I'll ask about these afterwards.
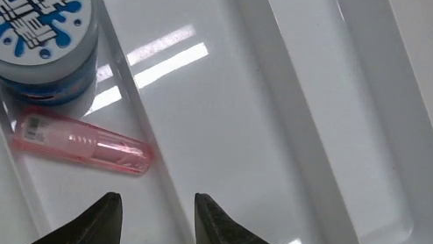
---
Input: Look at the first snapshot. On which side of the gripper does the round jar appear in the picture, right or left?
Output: left
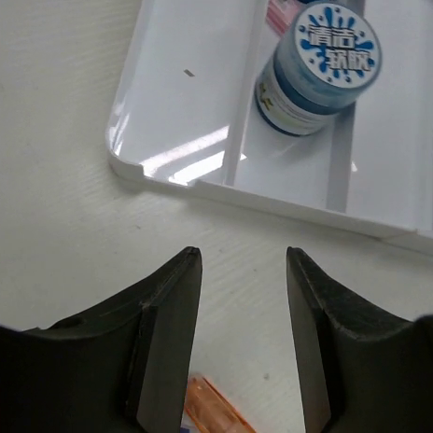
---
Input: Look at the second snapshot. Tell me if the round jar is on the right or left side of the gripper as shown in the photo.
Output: right
